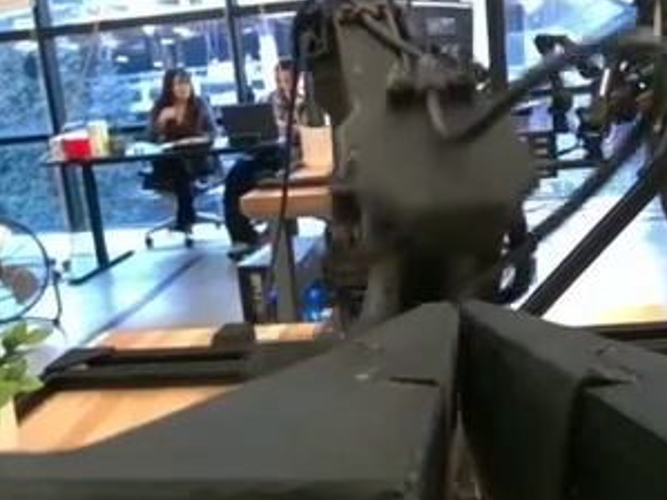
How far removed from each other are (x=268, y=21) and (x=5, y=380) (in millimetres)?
4169

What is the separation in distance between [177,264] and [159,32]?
1482mm

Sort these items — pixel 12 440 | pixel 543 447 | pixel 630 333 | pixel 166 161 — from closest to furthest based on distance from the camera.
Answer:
pixel 543 447 → pixel 12 440 → pixel 630 333 → pixel 166 161

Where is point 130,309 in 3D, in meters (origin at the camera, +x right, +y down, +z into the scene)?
(-1.029, 0.298, 3.808)

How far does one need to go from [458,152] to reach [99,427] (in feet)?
2.05

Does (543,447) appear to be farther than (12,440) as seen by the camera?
No

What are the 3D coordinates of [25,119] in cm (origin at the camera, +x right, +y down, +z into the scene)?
(-201.5, -86.3, 487.2)

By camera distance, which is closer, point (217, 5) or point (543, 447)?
point (543, 447)

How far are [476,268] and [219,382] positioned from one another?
62.7 centimetres

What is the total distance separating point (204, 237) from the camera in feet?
15.63

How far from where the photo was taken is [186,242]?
4766 millimetres

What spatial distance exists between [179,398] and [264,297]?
1970mm

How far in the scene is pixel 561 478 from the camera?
67 mm

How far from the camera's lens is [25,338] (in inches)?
26.74

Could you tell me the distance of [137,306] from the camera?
384.1 centimetres

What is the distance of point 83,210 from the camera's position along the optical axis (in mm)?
4794

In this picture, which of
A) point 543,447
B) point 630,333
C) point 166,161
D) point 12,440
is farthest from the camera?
point 166,161

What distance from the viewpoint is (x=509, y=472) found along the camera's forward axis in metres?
0.08

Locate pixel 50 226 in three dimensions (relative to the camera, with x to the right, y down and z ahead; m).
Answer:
(-1.888, -0.163, 4.996)

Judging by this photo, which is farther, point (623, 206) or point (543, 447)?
point (623, 206)

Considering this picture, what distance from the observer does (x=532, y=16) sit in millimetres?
4127

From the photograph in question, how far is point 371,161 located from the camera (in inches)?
9.79
